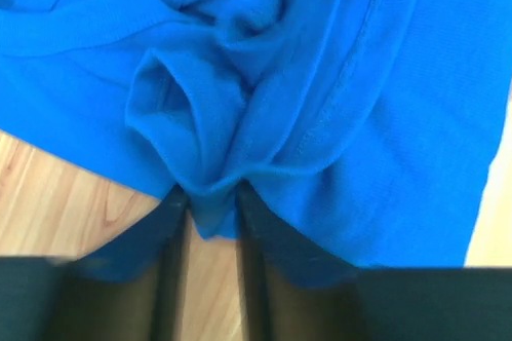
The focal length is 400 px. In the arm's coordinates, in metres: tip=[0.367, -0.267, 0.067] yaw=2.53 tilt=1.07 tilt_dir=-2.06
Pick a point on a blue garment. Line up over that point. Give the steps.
Blue garment: at (290, 43)
Spot straight below the gripper: (217, 195)
Error right in the picture ≈ 0.030 m
Error up in the picture ≈ 0.066 m
Picture right, in the arm's axes = (cos(yaw), sin(yaw)) = (cos(2.53), sin(2.53)) = (-0.819, 0.574)
Picture up, in the arm's axes = (-sin(yaw), cos(yaw)) = (-0.574, -0.819)
Move = error right × picture right + error up × picture up = 0.030 × (-0.819, 0.574) + 0.066 × (-0.574, -0.819) = (-0.062, -0.037) m
Goal = tip + move = (0.367, -0.267) + (-0.062, -0.037) = (0.305, -0.304) m
Distance to move = √((-0.062)² + (-0.037)²) = 0.072 m
Already lined up (within 0.02 m)? 0.072 ≥ 0.02, so no
